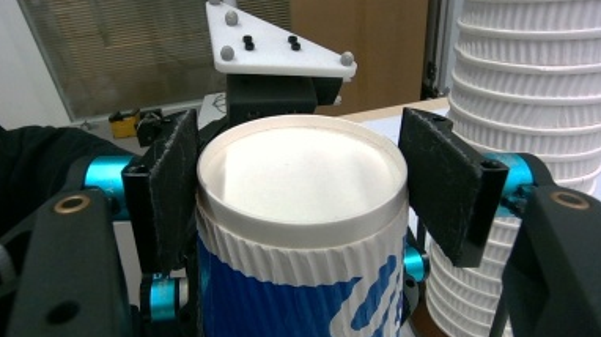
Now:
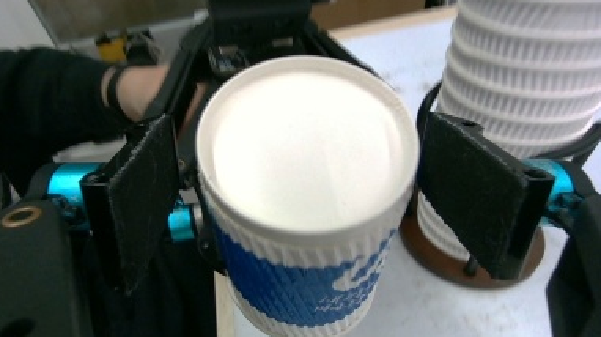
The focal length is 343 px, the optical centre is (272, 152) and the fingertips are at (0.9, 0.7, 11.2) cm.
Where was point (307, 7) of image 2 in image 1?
[313, 99]
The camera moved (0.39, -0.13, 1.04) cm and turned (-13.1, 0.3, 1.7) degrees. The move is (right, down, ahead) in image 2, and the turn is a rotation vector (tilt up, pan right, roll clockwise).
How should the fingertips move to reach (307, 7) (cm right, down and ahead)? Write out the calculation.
Match in image 1: (313, 99)
Lens distortion: small
Without the rotation = (313, 99) rotated by (13.1, -0.3, -1.7) degrees = (311, 13)
Disparity in y = 13 - 7 = 6 px, too small to triangulate
Depth by eye ≈ 13.8 cm
Right of the camera = (x - centre x) × depth / focal length = (307 - 272) × 13.8 / 343 = 1.4 cm
Down from the camera = (y - centre y) × depth / focal length = (7 - 152) × 13.8 / 343 = -5.8 cm
From the fingertips = (right, down, depth) - fingertips = (1.4, -5.8, 13.8) - (0.9, 0.7, 11.2) = (0.5, -6.5, 2.6) cm
Between the fingers? no
